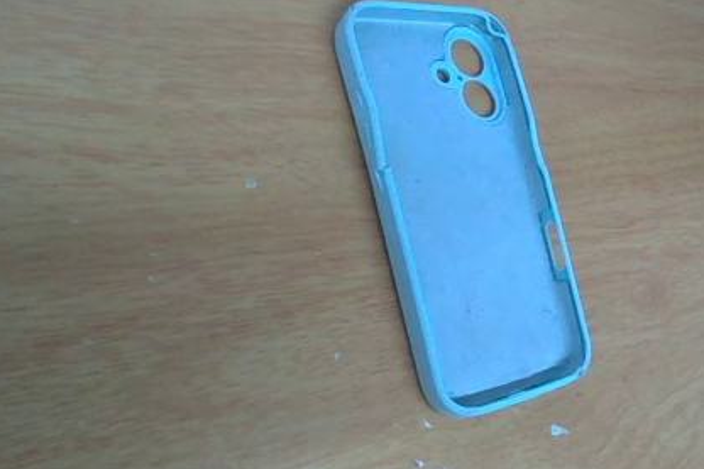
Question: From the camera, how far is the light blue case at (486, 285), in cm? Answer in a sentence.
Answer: The depth of the light blue case at (486, 285) is 25.0cm.

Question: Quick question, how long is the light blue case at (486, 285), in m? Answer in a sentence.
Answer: The length of the light blue case at (486, 285) is about 0.151m.

